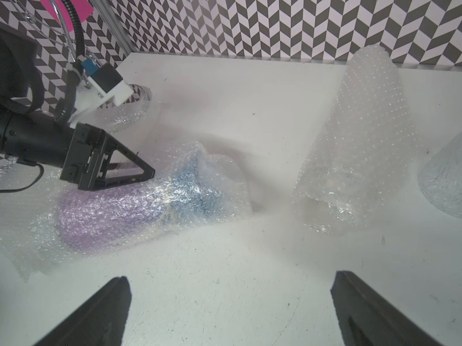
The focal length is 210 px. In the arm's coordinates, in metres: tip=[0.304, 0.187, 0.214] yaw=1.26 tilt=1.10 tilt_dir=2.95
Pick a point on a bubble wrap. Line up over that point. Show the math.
Bubble wrap: pixel (362, 151)
Spot straight below the gripper: (253, 310)
Error right in the image ≈ 0.143 m
Error up in the image ≈ 0.135 m
Image right, in the arm's axes = (cos(yaw), sin(yaw)) = (cos(1.26), sin(1.26)) = (0.306, 0.952)
Image up, in the arm's axes = (-sin(yaw), cos(yaw)) = (-0.952, 0.306)
Move = error right × image right + error up × image up = 0.143 × (0.306, 0.952) + 0.135 × (-0.952, 0.306) = (-0.085, 0.177) m
Target = tip + move = (0.304, 0.187) + (-0.085, 0.177) = (0.219, 0.364) m
Distance to move = √((-0.085)² + 0.177²) = 0.196 m
Lined up to begin with (within 0.02 m)? 0.196 ≥ 0.02, so no
